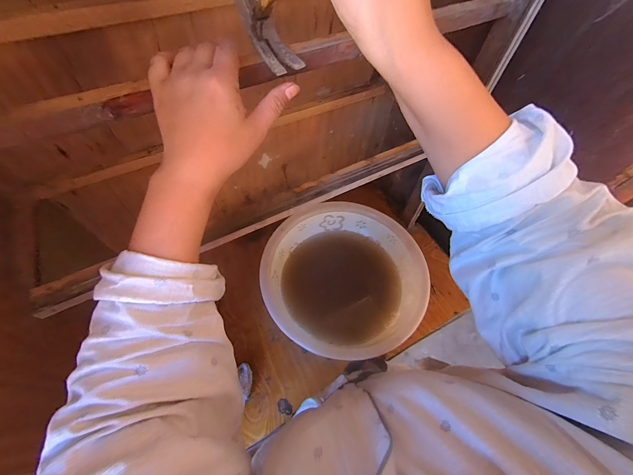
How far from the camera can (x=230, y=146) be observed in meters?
0.24

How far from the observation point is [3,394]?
0.907 feet

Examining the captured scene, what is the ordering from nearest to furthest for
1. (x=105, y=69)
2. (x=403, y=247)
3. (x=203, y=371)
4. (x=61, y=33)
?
(x=203, y=371), (x=61, y=33), (x=105, y=69), (x=403, y=247)

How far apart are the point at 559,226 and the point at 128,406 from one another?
364 mm

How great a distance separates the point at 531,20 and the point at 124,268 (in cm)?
59.9

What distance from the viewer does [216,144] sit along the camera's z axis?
0.23 metres

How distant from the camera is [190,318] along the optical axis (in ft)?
0.79

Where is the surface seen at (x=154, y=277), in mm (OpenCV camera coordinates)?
(-129, 32, 216)

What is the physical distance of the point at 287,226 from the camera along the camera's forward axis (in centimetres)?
66.5

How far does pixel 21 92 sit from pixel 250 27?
352mm

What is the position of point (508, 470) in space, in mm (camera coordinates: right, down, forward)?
(117, 142, 166)

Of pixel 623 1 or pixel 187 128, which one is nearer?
pixel 187 128

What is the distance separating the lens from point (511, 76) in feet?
1.72

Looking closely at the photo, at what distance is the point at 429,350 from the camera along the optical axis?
159.1 centimetres

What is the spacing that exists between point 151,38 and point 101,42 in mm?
64

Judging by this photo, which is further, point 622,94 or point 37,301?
point 622,94

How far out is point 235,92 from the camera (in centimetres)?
23.2

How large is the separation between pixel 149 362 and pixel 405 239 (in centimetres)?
57.9

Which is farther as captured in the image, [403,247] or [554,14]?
[403,247]

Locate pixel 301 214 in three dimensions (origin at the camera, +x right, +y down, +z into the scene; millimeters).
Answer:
(-37, -58, 682)

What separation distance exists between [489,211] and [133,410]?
324 millimetres

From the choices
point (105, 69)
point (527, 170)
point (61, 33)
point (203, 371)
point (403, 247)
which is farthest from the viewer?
point (403, 247)

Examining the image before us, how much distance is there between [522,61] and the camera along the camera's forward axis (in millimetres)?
497
